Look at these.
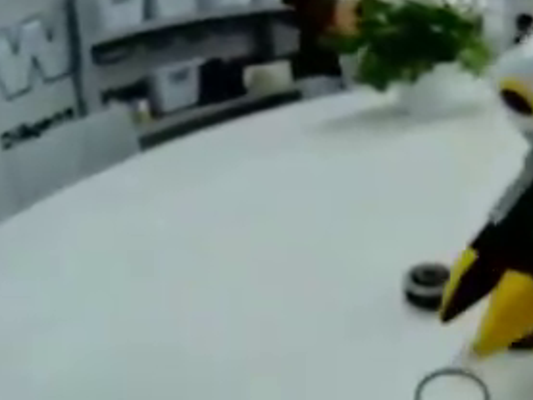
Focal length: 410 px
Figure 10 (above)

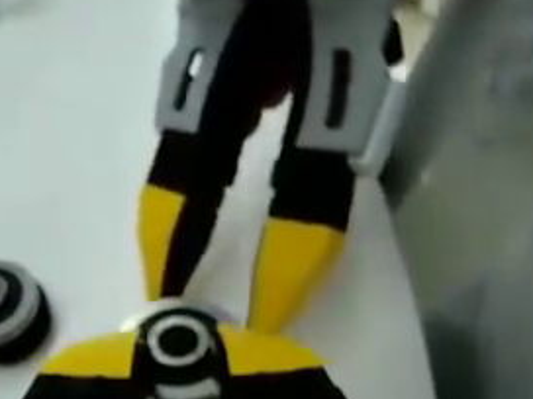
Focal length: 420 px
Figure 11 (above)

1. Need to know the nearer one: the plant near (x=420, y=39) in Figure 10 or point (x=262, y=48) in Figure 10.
the plant near (x=420, y=39) in Figure 10
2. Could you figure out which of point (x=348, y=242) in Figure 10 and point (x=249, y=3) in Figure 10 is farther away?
point (x=249, y=3) in Figure 10
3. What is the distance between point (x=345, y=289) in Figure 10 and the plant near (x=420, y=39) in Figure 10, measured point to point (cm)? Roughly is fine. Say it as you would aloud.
sixty-nine centimetres
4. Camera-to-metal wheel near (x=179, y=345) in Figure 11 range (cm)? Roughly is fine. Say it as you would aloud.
twelve centimetres
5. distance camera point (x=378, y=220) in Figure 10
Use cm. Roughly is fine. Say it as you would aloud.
forty-four centimetres
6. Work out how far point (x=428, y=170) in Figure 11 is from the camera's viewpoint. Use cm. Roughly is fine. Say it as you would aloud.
twenty-four centimetres
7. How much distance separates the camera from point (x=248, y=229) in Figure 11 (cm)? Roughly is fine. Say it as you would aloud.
twenty centimetres
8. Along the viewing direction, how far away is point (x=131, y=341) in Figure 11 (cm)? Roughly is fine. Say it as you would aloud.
ten centimetres
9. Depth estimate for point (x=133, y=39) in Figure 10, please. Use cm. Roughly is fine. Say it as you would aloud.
two hundred forty-four centimetres
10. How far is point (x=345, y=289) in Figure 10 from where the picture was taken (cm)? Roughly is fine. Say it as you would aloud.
thirty-three centimetres
